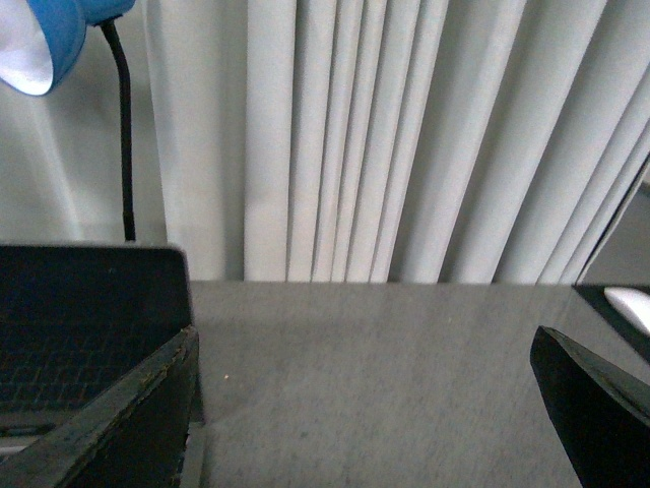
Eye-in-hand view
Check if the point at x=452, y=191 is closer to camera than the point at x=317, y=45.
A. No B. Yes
A. No
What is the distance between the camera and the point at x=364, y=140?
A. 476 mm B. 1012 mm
A. 476 mm
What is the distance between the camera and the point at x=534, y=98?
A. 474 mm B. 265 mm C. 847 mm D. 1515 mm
A. 474 mm
